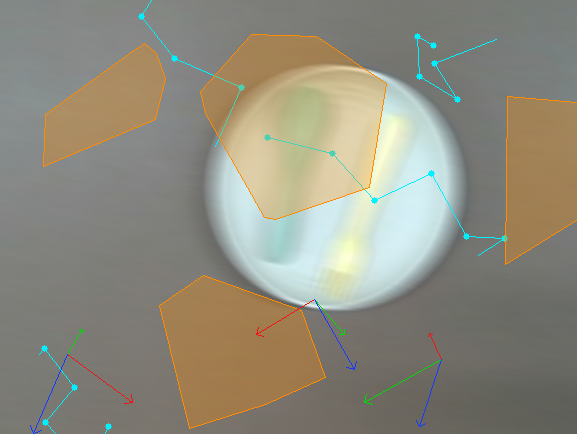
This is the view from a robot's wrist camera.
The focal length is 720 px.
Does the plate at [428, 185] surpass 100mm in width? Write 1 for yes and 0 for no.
1
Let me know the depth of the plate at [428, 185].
605mm
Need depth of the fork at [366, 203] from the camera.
609mm
